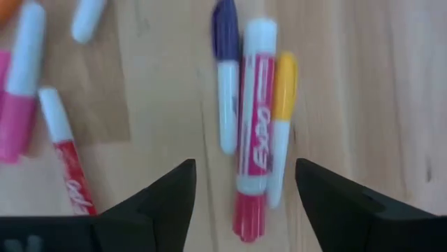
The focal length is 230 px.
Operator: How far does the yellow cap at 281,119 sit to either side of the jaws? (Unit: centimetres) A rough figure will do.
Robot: Right by 2 cm.
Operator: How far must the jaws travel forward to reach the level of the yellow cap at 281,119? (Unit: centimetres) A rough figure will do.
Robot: ~2 cm.
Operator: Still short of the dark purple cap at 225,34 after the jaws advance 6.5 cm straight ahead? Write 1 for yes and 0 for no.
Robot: 0
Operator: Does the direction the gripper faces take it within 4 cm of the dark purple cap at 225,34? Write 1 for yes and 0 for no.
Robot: 0
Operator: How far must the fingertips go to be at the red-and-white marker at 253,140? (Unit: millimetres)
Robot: ~17 mm.
